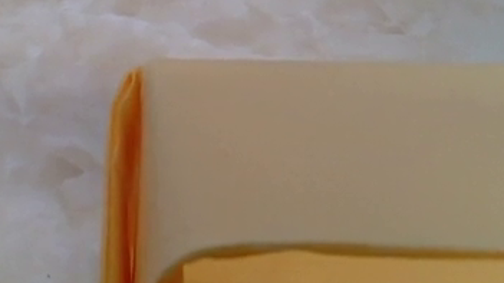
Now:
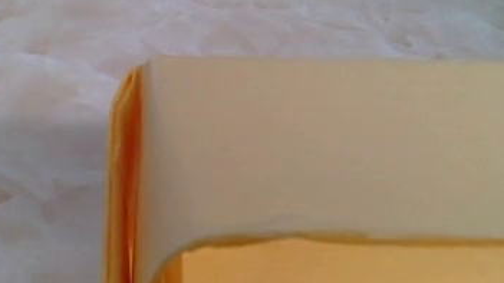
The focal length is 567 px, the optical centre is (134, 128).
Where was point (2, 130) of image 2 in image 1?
[79, 97]
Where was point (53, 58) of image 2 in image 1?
[144, 20]
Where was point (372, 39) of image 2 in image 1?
out of view
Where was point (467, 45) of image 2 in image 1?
out of view
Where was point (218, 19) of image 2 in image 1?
out of view
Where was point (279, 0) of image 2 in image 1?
out of view
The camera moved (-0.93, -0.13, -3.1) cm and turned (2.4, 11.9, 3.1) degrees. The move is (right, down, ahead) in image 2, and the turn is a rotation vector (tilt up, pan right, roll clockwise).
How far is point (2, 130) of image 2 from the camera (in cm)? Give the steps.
In image 1: (79, 97)
Lens distortion: small
With the camera's turn undone = (79, 97) rotated by (-2.4, -11.9, -3.1) degrees = (-45, 126)
Parallax in x = -45 − 2 = -47 px
Pixels from centre = -45 − 134 = -179 px
Depth = (focal length × move right − pixels from centre × move ahead) / parallax = (567 × (-0.93) − (-179) × (-3.1)) / (-47) = (-527.31 − 554.9) / (-47) = -1082.21 / (-47) = 23.0 cm
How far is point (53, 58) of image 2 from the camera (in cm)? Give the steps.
In image 1: (144, 20)
Lens distortion: small
With the camera's turn undone = (144, 20) rotated by (-2.4, -11.9, -3.1) degrees = (20, 46)
Parallax in x = 20 − 53 = -33 px
Pixels from centre = 20 − 134 = -114 px
Depth = (focal length × move right − pixels from centre × move ahead) / parallax = (567 × (-0.93) − (-114) × (-3.1)) / (-33) = (-527.31 − 353.4) / (-33) = -880.71 / (-33) = 26.7 cm
